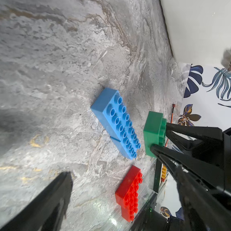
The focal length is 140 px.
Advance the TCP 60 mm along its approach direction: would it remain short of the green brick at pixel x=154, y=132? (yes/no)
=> yes
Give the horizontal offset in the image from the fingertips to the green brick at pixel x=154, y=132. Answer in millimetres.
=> right 42 mm
